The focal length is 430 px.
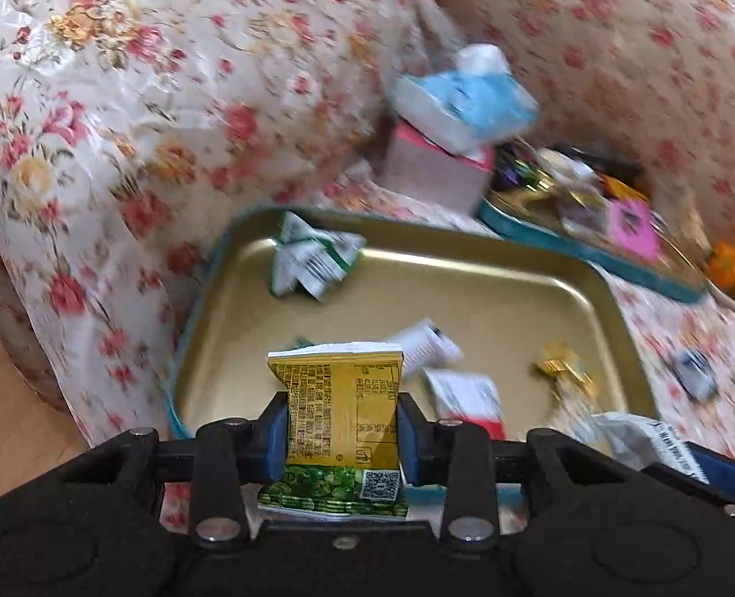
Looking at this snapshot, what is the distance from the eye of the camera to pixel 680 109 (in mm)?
375

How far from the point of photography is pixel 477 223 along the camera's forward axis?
1.337 feet

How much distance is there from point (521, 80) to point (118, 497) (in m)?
0.569

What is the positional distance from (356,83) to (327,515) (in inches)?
12.76

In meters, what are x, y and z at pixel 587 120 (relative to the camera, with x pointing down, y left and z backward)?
(-0.227, -0.284, -0.465)

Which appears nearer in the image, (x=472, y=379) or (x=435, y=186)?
(x=472, y=379)

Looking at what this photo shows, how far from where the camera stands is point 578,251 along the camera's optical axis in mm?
383

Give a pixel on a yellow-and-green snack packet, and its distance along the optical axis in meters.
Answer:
(339, 411), 0.141 meters

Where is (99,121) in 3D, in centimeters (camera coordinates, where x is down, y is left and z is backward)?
(-8.7, 12.9, -16.6)

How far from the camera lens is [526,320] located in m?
0.322

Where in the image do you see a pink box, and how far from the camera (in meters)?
(437, 173), 0.390 meters

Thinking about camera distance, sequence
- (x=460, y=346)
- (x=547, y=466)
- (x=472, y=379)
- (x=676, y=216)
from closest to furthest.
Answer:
(x=547, y=466) < (x=472, y=379) < (x=460, y=346) < (x=676, y=216)

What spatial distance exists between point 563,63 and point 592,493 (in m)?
0.494

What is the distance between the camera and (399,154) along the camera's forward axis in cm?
38.7

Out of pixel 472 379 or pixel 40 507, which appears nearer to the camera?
pixel 40 507

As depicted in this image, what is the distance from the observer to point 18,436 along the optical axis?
2.188 feet

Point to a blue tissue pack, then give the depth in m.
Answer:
(463, 101), 0.356 m

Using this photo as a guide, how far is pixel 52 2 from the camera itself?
14.1 cm

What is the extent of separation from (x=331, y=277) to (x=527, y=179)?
0.236m

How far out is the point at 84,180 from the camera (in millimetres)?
164
